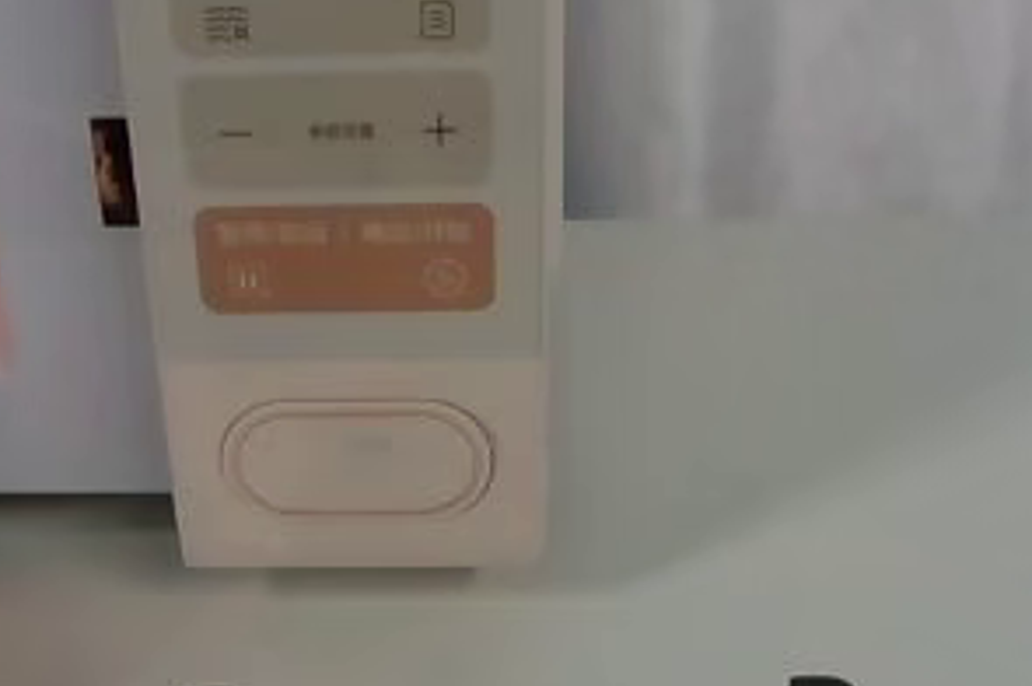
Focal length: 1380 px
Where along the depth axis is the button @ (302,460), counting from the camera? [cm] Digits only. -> 29.5
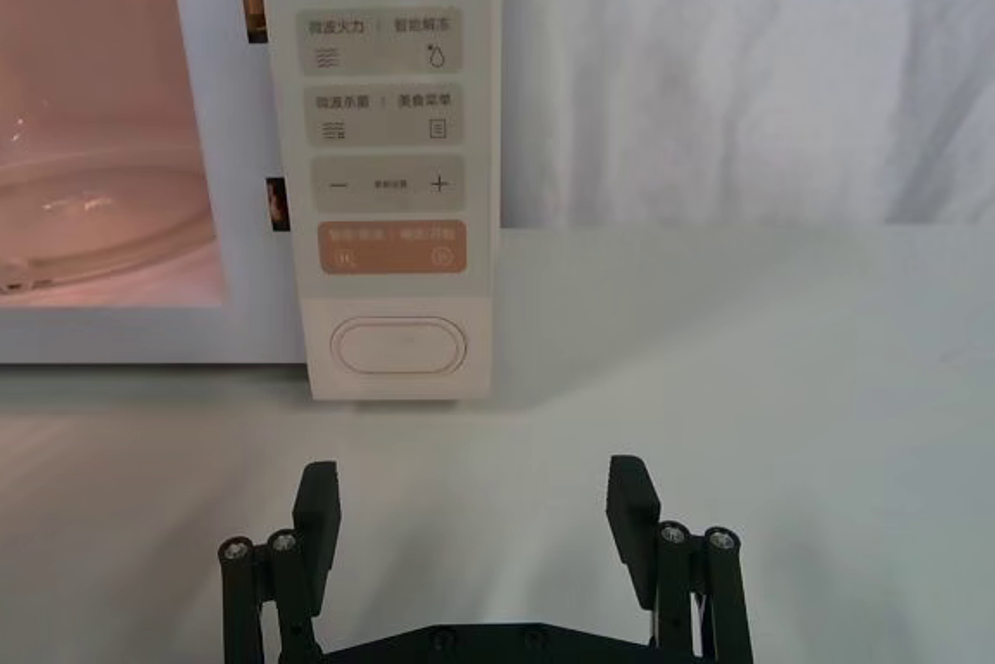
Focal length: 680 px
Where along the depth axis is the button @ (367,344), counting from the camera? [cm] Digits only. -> 29.4
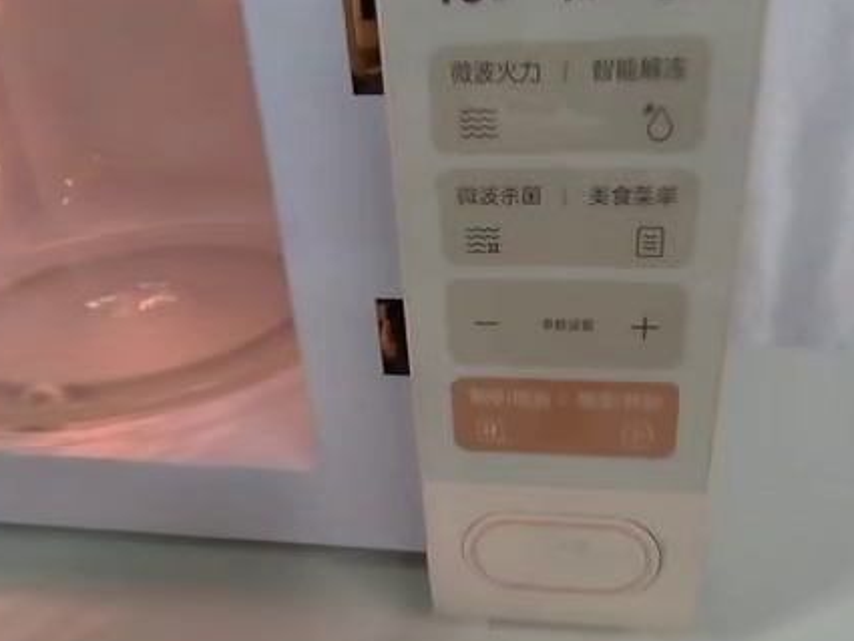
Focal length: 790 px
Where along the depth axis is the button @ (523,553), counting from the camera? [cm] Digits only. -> 23.6
